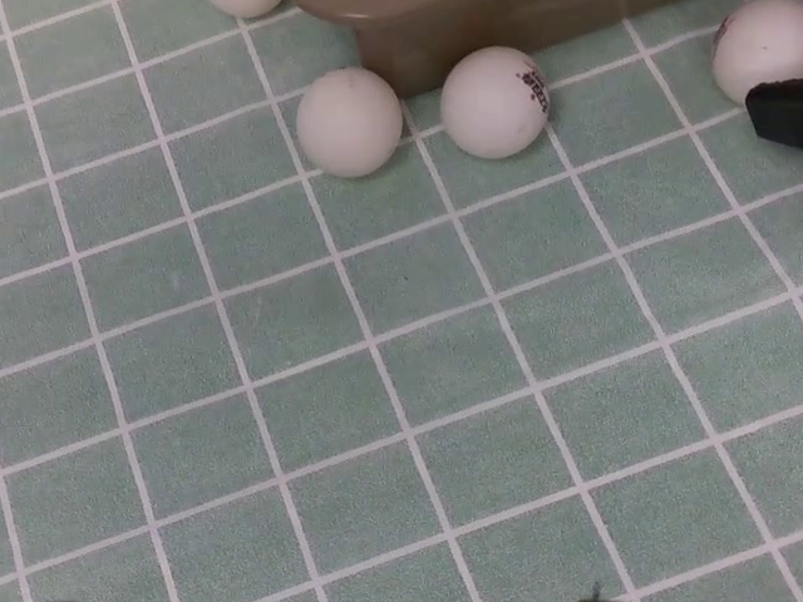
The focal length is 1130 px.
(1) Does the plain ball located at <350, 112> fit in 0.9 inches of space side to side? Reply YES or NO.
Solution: NO.
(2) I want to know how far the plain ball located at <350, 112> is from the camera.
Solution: About 16 inches.
